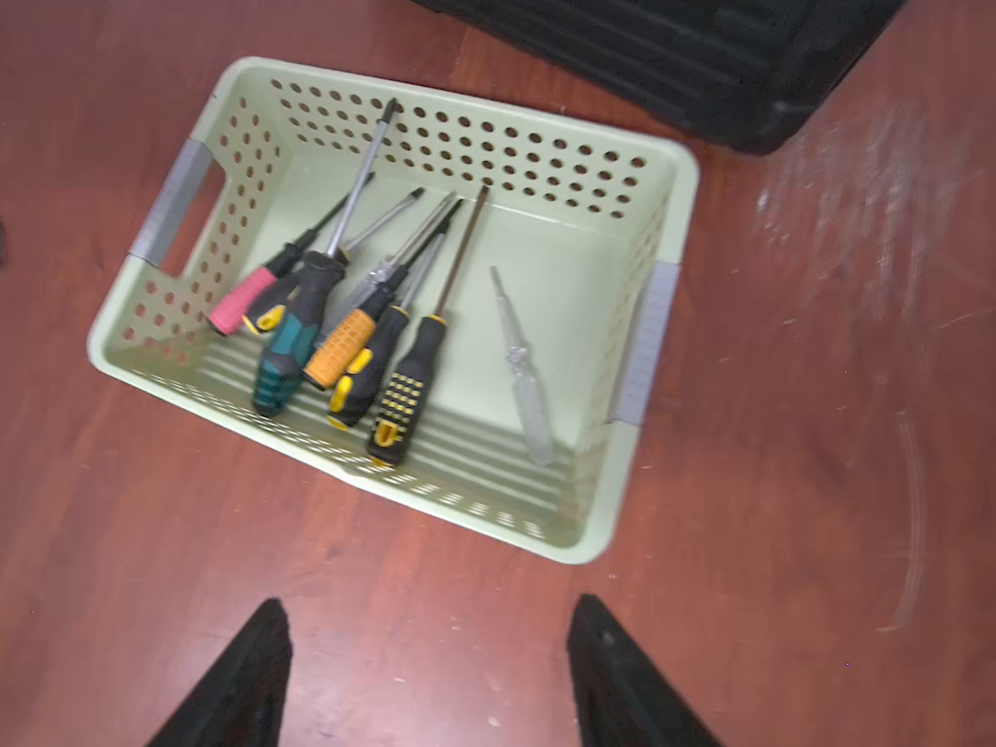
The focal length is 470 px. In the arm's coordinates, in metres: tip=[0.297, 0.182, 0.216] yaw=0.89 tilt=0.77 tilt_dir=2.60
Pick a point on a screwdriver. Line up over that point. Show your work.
Screwdriver: at (406, 393)
Spot straight below the gripper: (484, 552)
Gap right in the picture ≈ -0.046 m
Gap up in the picture ≈ 0.088 m
Picture right, in the arm's axes = (cos(yaw), sin(yaw)) = (cos(0.89), sin(0.89)) = (0.629, 0.777)
Picture up, in the arm's axes = (-sin(yaw), cos(yaw)) = (-0.777, 0.629)
Move = gap right × picture right + gap up × picture up = -0.046 × (0.629, 0.777) + 0.088 × (-0.777, 0.629) = (-0.097, 0.020) m
Target = tip + move = (0.297, 0.182) + (-0.097, 0.020) = (0.200, 0.202) m
Distance to move = √((-0.097)² + 0.020²) = 0.099 m
Already lined up (within 0.02 m)? 0.099 ≥ 0.02, so no
